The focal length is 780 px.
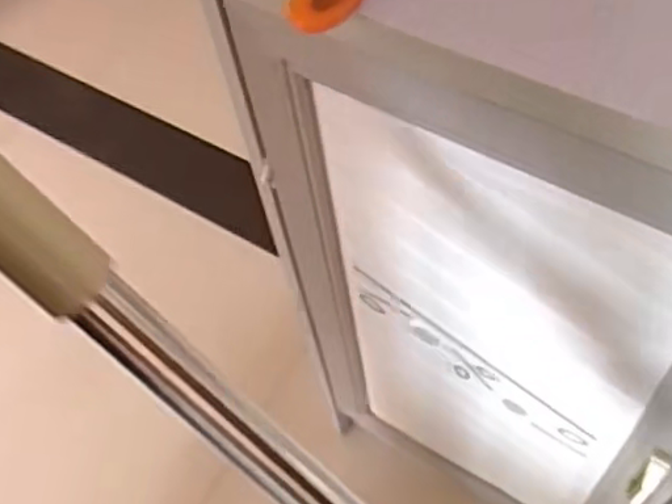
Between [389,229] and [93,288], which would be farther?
[389,229]

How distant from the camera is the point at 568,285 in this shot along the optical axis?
1.719 feet

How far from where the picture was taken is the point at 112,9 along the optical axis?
184.1 centimetres

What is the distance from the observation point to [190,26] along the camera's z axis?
72.57 inches

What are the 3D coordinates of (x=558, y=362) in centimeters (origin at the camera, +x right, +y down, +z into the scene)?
(17.4, 8.2, 63.0)

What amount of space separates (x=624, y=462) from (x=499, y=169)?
365 mm

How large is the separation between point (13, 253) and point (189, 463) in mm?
960

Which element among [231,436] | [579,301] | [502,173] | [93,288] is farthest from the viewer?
[579,301]

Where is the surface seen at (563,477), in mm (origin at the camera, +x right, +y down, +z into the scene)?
(228, 218, 826)

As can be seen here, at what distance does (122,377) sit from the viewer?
4.087 feet

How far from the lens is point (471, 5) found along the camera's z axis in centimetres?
40.1

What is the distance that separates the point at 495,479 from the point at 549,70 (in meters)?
0.711

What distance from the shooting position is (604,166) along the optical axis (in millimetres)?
398

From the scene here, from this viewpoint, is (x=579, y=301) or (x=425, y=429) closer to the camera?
(x=579, y=301)

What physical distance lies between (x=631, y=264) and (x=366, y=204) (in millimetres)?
207

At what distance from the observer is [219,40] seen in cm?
50.9

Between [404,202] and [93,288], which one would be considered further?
[404,202]

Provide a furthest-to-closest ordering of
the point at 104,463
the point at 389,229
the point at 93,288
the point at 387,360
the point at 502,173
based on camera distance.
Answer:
the point at 104,463 > the point at 387,360 > the point at 389,229 > the point at 502,173 > the point at 93,288

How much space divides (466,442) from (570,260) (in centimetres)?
48.7

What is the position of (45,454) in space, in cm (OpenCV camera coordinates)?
(-41.6, 27.9, 121.1)

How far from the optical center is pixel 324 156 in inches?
22.70

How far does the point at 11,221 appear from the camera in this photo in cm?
30.1

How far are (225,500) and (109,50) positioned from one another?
1.165 meters
